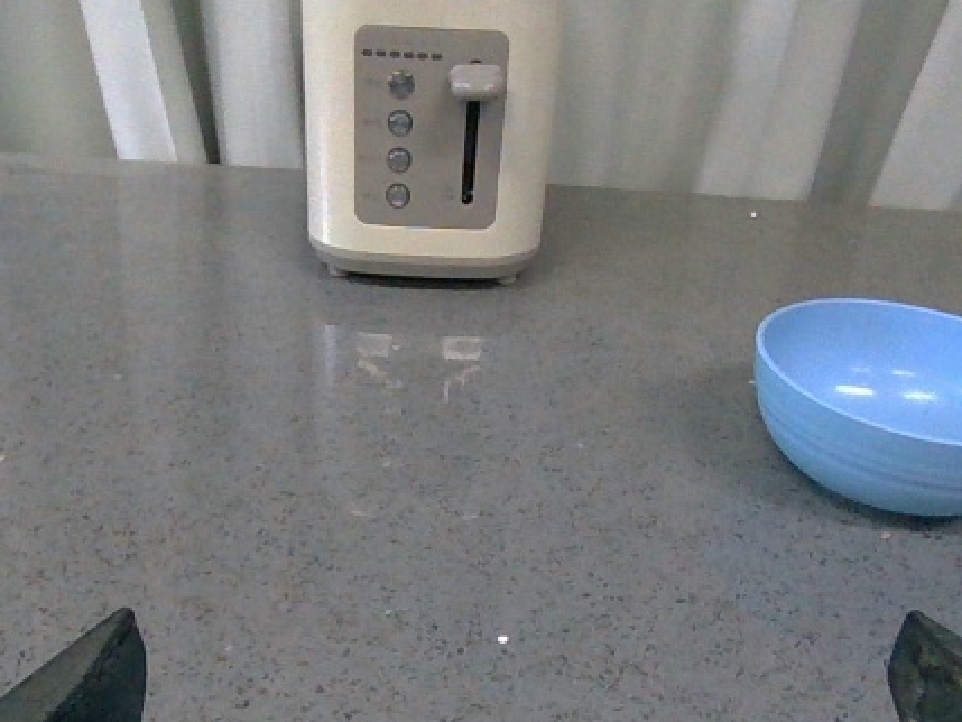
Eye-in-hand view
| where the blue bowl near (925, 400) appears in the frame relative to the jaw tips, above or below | above |
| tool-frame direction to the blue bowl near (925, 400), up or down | down |
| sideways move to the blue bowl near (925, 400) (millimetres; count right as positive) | +231 |
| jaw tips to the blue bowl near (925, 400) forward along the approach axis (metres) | 0.30 |
